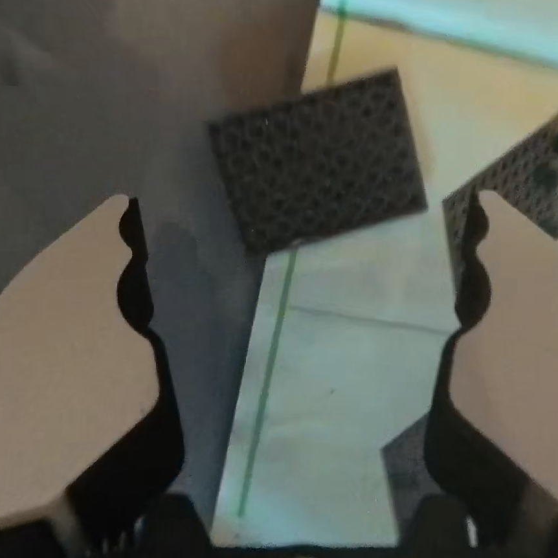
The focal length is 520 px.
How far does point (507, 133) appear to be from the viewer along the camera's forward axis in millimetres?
172

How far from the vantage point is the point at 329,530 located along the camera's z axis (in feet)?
0.68

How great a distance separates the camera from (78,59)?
16.4 centimetres

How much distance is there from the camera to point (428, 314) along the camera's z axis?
18.8 cm

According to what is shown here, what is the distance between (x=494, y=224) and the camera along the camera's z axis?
4.21 inches

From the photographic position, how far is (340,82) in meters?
0.16
